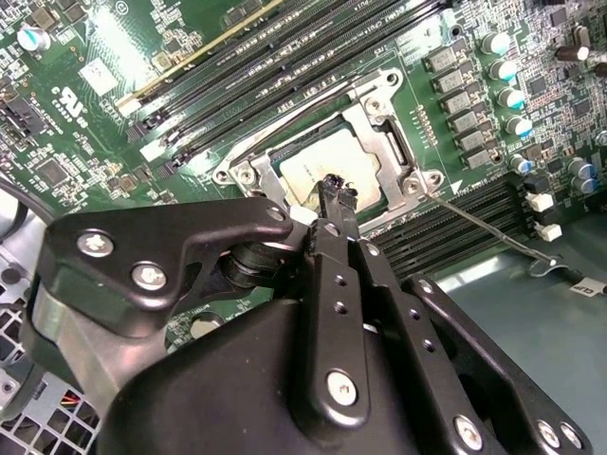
Q: Tell me how far into the scene the chip at (317, 161) sits, measured from the camera. Give it in centimeters.
A: 18.1 cm
Q: Pixel (79, 375) further away than the cover plate at (375, 128)?
A: No
Q: Tell me the distance from the viewpoint to pixel (139, 114). Give it in centimeters.
A: 17.4 cm
Q: How far into the scene is pixel (130, 432), counting from the camera in centimeters?
A: 5.1 cm
